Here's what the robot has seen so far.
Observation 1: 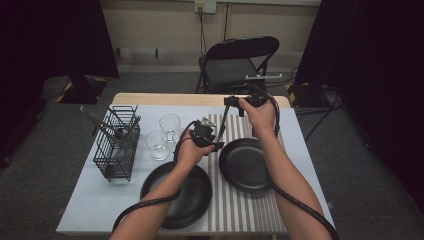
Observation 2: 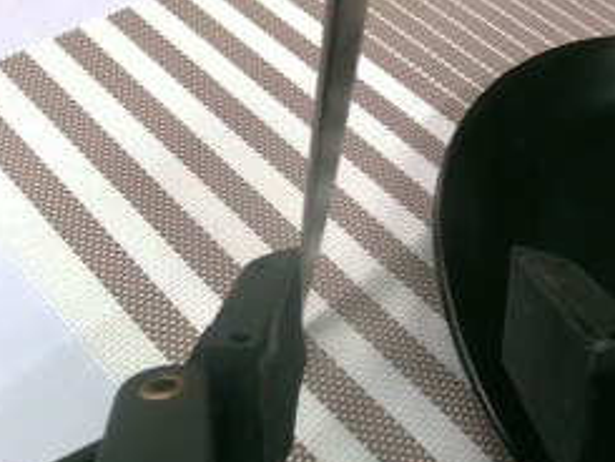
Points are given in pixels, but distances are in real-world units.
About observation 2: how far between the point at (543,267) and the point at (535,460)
The distance separating the point at (543,267) and the point at (535,460) is roughly 5.7 centimetres.

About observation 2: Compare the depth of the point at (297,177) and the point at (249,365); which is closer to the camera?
Of the point at (297,177) and the point at (249,365), nearest the camera position is the point at (249,365).

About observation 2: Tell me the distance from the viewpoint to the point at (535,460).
The camera sees the point at (535,460) at a depth of 11.8 centimetres.

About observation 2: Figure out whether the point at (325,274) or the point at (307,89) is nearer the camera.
Depth-wise, of the point at (307,89) and the point at (325,274), the nearer is the point at (325,274).

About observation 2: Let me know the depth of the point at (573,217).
The range from the camera to the point at (573,217) is 17.8 centimetres.

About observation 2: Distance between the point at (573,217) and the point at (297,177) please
The straight-line distance between the point at (573,217) and the point at (297,177) is 9.6 centimetres.

